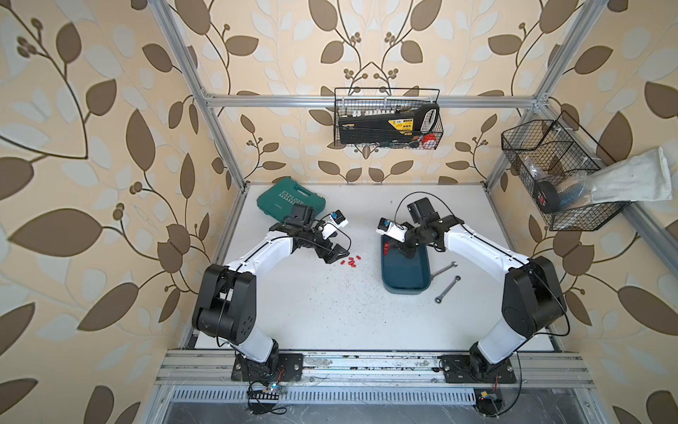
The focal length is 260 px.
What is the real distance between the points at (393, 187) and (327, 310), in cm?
63.5
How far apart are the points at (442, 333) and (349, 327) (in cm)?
30.0
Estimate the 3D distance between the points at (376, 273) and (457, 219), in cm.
40.1
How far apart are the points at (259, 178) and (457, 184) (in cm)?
95.4
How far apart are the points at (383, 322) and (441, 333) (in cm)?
18.8
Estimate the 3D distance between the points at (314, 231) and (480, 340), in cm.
52.1
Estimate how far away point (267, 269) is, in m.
0.56
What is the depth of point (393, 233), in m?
0.79
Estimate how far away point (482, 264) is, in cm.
54.3
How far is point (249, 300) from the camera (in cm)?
46.1
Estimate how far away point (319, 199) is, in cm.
111.7
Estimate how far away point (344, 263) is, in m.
0.97
